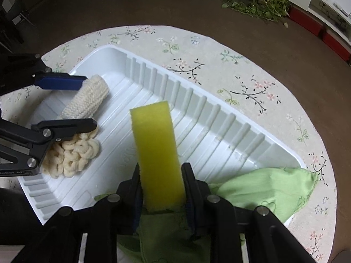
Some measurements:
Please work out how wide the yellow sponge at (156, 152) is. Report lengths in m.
0.023 meters

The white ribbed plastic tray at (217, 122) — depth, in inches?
5.7 inches

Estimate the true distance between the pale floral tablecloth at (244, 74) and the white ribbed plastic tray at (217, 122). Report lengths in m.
0.085 meters

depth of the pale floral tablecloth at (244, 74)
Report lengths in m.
0.178 meters

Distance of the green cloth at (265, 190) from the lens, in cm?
9.1 centimeters

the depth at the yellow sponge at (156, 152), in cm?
9.4 centimeters

